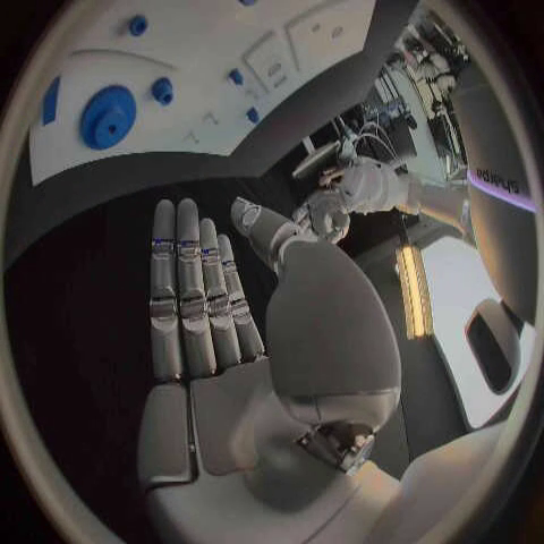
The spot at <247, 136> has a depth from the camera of 0.328 meters.
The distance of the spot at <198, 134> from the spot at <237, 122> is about 0.086 meters.
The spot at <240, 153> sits 0.392 meters from the camera.
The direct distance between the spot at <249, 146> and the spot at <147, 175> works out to 0.288 meters.
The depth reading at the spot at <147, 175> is 0.203 meters.
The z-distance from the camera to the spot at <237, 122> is 0.249 meters.
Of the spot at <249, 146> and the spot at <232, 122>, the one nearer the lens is the spot at <232, 122>.
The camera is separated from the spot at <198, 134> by 0.209 meters.
